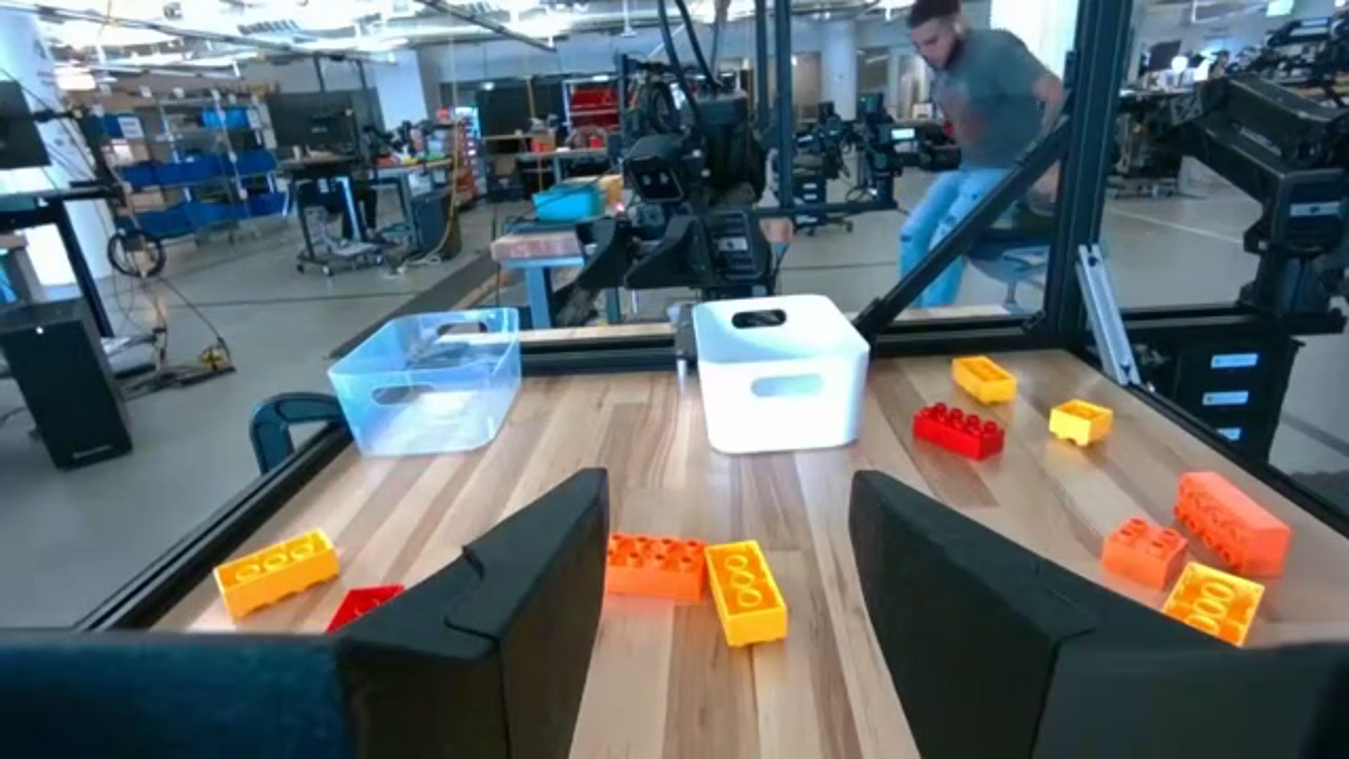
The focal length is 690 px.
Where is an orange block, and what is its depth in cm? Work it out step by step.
Position in the image: (1219, 515)
Opposite edges: (1213, 549), (1249, 500)
Size in pixels = sqrt((1249 - 1213)**2 + (549 - 500)**2) = 61 px
Actual size ~ 3.5 cm
Distance from the camera = focal length * actual size / size in pixels = 690 * 3.5 / 61 = 39.6 cm
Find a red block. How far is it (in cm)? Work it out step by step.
Position in the image: (972, 435)
Opposite edges: (915, 417), (1001, 446)
Size in pixels = sqrt((1001 - 915)**2 + (446 - 417)**2) = 91 px
Actual size ~ 6.9 cm
Distance from the camera = focal length * actual size / size in pixels = 690 * 6.9 / 91 = 52.3 cm
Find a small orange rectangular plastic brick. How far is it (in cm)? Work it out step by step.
Position in the image: (658, 566)
Opposite edges: (653, 595), (658, 538)
Size in pixels = sqrt((658 - 653)**2 + (595 - 538)**2) = 57 px
Actual size ~ 3.4 cm
Distance from the camera = focal length * actual size / size in pixels = 690 * 3.4 / 57 = 41.2 cm
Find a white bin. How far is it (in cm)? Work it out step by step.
Position in the image: (780, 372)
Opposite edges: (700, 380), (866, 366)
Size in pixels = sqrt((866 - 700)**2 + (380 - 366)**2) = 167 px
Actual size ~ 13.1 cm
Distance from the camera = focal length * actual size / size in pixels = 690 * 13.1 / 167 = 54.1 cm
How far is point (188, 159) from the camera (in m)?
4.234
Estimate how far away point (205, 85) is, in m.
4.226
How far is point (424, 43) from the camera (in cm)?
427.5
